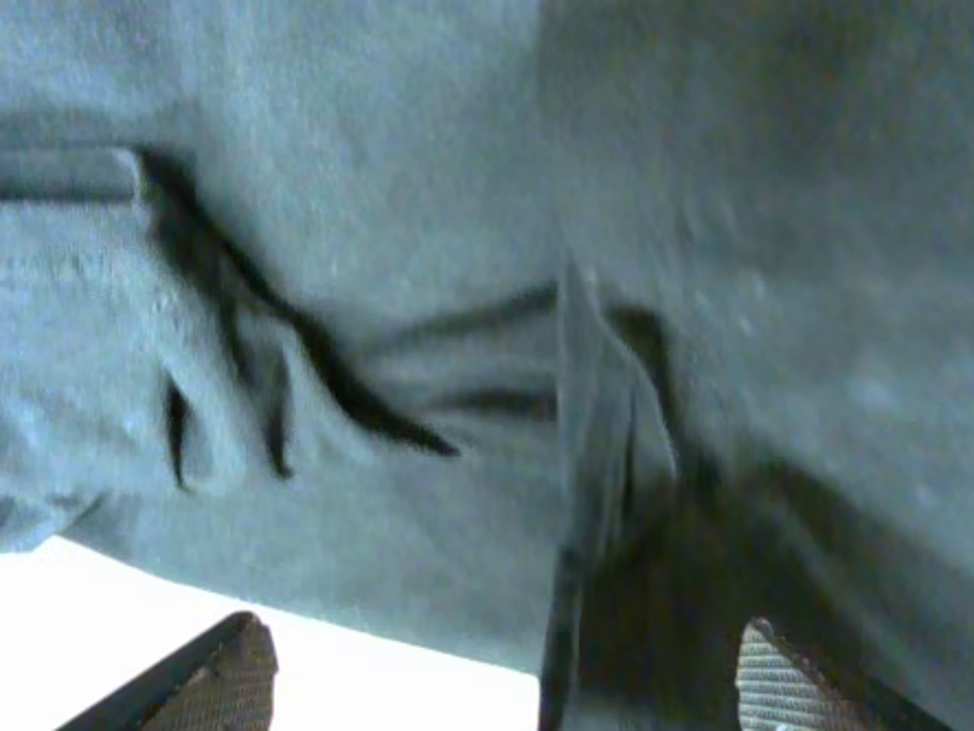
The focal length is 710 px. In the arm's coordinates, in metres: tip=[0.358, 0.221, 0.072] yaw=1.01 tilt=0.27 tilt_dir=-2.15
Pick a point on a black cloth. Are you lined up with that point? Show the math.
Black cloth: at (558, 332)
Spot straight below the gripper: (583, 446)
Error right in the image ≈ -0.007 m
Error up in the image ≈ 0.023 m
Image right, in the arm's axes = (cos(yaw), sin(yaw)) = (cos(1.01), sin(1.01)) = (0.532, 0.847)
Image up, in the arm's axes = (-sin(yaw), cos(yaw)) = (-0.847, 0.532)
Move = error right × image right + error up × image up = -0.007 × (0.532, 0.847) + 0.023 × (-0.847, 0.532) = (-0.023, 0.006) m
New position = tip + move = (0.358, 0.221) + (-0.023, 0.006) = (0.335, 0.227) m
Distance to move = √((-0.023)² + 0.006²) = 0.024 m
Lined up (within 0.02 m)? 0.024 ≥ 0.02, so no
